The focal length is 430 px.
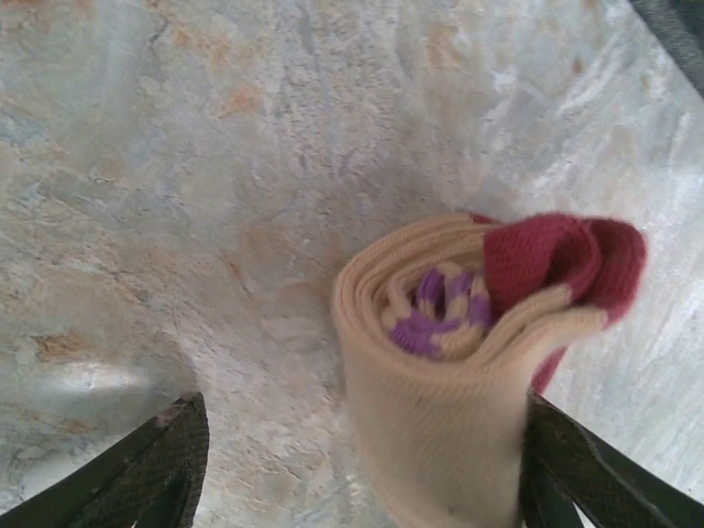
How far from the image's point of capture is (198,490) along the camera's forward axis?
9.1 cm

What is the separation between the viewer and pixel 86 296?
0.08 metres

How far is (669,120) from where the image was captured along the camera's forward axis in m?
0.17

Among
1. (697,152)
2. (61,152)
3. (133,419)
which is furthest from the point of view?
(697,152)

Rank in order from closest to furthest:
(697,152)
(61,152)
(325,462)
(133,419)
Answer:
(61,152), (133,419), (325,462), (697,152)

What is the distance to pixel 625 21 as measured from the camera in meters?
0.13

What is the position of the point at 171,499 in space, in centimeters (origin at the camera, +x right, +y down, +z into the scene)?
(-3.4, 4.5, 8.2)

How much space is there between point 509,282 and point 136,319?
3.05 inches

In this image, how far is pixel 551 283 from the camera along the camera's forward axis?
0.295ft

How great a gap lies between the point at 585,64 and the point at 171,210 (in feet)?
0.42

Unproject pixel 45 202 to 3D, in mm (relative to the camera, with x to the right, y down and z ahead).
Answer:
(-52, -11, 73)

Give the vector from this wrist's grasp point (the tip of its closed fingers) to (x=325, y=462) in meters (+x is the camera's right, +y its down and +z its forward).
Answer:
(-0.009, 0.027, 0.036)

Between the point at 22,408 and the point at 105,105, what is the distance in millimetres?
60

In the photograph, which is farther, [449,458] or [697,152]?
[697,152]

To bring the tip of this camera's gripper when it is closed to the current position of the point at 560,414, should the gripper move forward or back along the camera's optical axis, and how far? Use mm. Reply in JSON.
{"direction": "back", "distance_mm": 18}

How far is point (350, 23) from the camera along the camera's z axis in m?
0.09

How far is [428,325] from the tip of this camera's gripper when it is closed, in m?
0.03

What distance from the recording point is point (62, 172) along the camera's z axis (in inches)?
2.87

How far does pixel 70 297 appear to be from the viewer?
3.15 inches

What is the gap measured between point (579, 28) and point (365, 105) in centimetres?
7.6

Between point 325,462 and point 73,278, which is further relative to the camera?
point 325,462

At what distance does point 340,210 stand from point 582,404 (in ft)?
0.60

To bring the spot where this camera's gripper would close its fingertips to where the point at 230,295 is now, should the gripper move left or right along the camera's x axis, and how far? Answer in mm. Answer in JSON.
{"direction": "left", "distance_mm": 28}

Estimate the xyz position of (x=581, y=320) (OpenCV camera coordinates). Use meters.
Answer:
(0.044, 0.011, 0.082)

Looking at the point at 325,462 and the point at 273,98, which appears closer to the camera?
the point at 273,98

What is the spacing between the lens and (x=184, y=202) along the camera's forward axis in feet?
0.28

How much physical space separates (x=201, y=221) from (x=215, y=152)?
0.01 m
